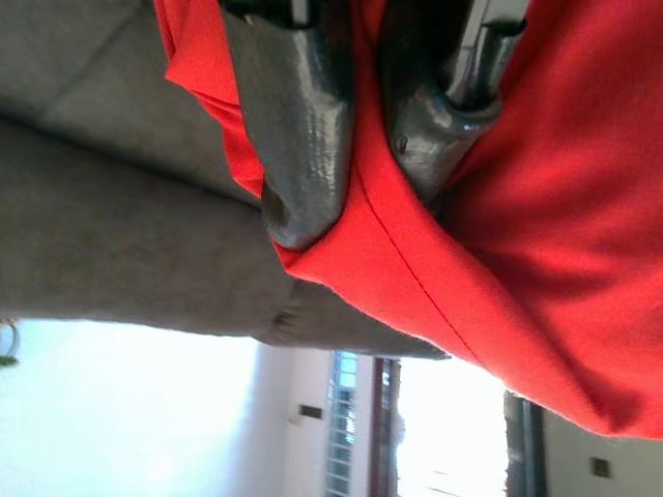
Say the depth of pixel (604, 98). approx. 7.2 centimetres
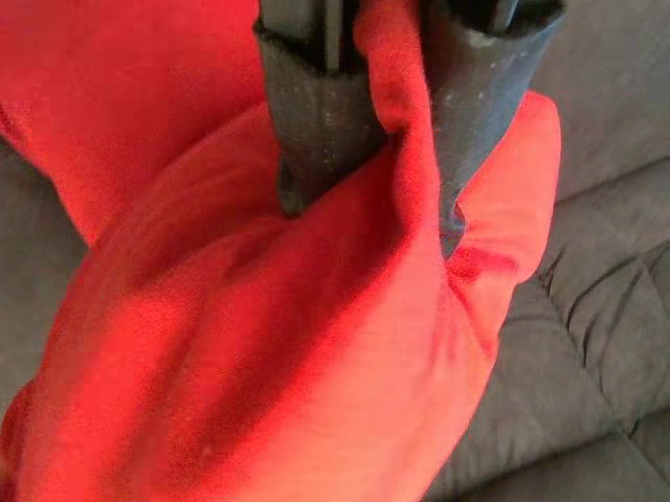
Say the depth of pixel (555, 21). approx. 5.3 centimetres
